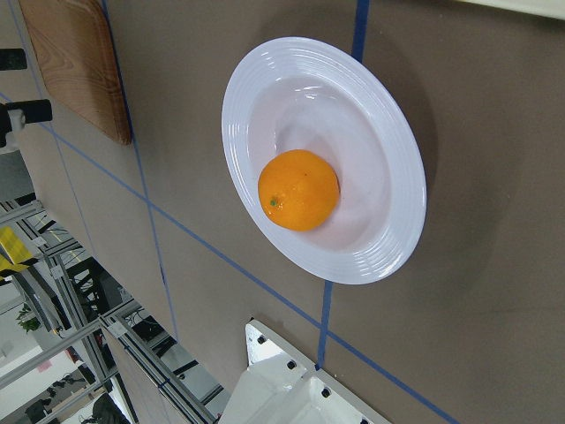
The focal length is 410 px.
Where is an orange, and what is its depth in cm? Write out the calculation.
Location: (298, 185)
Edge pixels: (263, 169), (332, 210)
Size in pixels = √((332 − 263)² + (210 − 169)²) = 80 px
Real size ≈ 7.1 cm
Distance from the camera = focal length × real size / size in pixels = 410 × 7.1 / 80 = 36.4 cm
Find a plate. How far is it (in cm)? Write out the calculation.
Location: (298, 93)
Edge pixels: (265, 43), (382, 277)
Size in pixels = √((382 − 265)² + (277 − 43)²) = 262 px
Real size ≈ 21.0 cm
Distance from the camera = focal length × real size / size in pixels = 410 × 21.0 / 262 = 32.9 cm
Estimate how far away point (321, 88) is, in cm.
31.6
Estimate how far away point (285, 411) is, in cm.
53.7
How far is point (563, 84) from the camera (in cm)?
22.4
